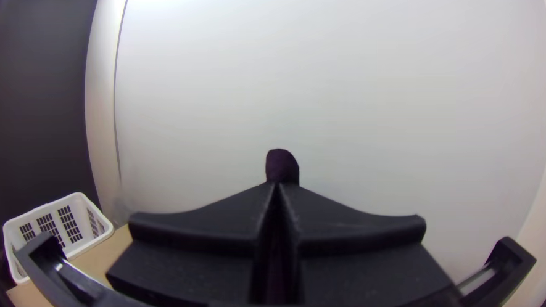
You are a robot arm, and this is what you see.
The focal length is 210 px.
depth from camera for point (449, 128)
39.1 cm

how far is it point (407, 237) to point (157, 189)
94.1 cm

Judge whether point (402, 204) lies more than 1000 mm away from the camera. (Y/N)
N

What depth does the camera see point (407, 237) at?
3.9 cm

